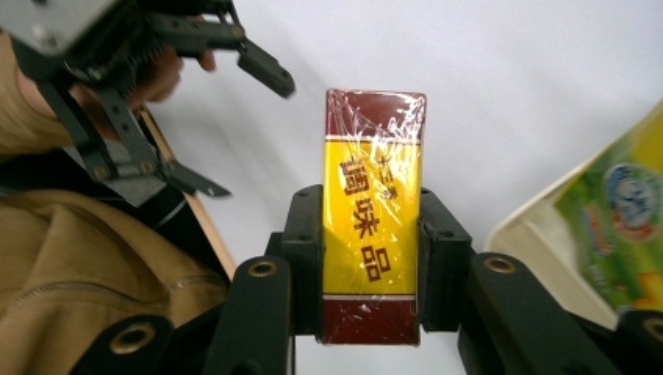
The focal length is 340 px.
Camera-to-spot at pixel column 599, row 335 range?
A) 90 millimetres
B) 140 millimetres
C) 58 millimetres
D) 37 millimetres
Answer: C) 58 millimetres
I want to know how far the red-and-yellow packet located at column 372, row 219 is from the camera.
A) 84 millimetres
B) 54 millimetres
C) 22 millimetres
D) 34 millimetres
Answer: A) 84 millimetres
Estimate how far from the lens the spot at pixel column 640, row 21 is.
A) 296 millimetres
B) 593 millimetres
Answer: A) 296 millimetres
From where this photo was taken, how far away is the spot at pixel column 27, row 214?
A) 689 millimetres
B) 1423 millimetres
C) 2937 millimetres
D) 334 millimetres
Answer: D) 334 millimetres
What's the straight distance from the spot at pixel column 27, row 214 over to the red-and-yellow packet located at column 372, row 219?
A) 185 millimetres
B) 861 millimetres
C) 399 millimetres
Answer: C) 399 millimetres
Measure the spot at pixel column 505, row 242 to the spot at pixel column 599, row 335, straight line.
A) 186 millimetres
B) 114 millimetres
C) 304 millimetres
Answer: A) 186 millimetres
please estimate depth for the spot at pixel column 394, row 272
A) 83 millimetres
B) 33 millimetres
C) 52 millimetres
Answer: A) 83 millimetres
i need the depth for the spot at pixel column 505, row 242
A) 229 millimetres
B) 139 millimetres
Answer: A) 229 millimetres
